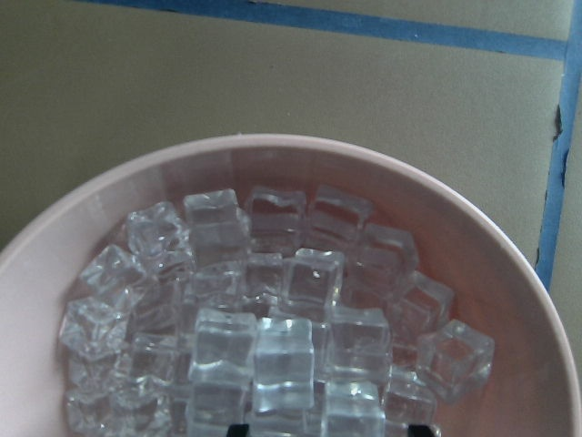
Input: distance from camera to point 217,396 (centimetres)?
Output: It's 16.8 centimetres away.
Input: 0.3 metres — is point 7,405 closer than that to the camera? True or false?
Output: true
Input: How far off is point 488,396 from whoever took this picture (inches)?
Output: I'd say 6.7 inches.
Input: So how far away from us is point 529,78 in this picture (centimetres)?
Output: That's 22.2 centimetres.
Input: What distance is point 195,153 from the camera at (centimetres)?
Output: 11.9 centimetres from the camera.
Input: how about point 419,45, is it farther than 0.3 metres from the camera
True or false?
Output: false
